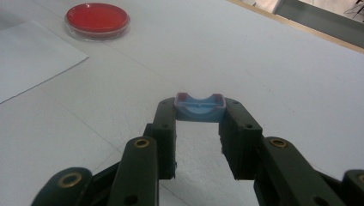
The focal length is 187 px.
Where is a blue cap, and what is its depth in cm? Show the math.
Pixel: (199, 106)
Opposite edges: (175, 107), (225, 108)
Apparent span = sqrt((225 - 175)^2 + (108 - 107)^2) = 50 px
Actual span ≈ 2.2 cm
Depth = focal length * actual span / apparent span = 187 * 2.2 / 50 = 8.2 cm
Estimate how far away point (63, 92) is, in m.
0.170
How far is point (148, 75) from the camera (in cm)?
20.5
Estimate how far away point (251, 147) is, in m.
0.070
